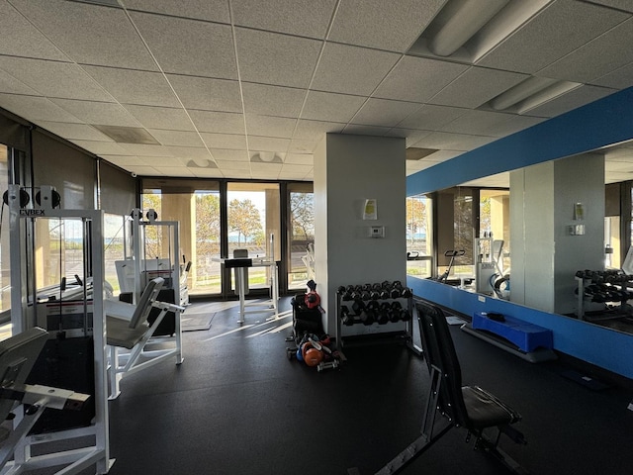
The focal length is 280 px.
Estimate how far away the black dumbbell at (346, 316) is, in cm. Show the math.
Endpoints: (345, 305), (347, 326)
True size ≈ 24.7 cm
Size in the image = √((347 - 345)² + (326 - 305)²) = 21 px
Distance = focal length × true size / size in the image = 280 × 24.7 / 21 = 329.3 cm
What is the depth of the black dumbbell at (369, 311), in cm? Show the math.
Endpoints: (369, 300), (369, 325)
True size ≈ 29.3 cm
Size in the image = 325 - 300 = 25 px
Distance = focal length × true size / size in the image = 280 × 29.3 / 25 = 328.2 cm
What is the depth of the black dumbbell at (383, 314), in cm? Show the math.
Endpoints: (383, 301), (383, 324)
True size ≈ 27.6 cm
Size in the image = 324 - 301 = 23 px
Distance = focal length × true size / size in the image = 280 × 27.6 / 23 = 336.0 cm
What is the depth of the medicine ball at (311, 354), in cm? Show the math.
Endpoints: (310, 341), (310, 367)
True size ≈ 26.8 cm
Size in the image = 367 - 341 = 26 px
Distance = focal length × true size / size in the image = 280 × 26.8 / 26 = 288.6 cm
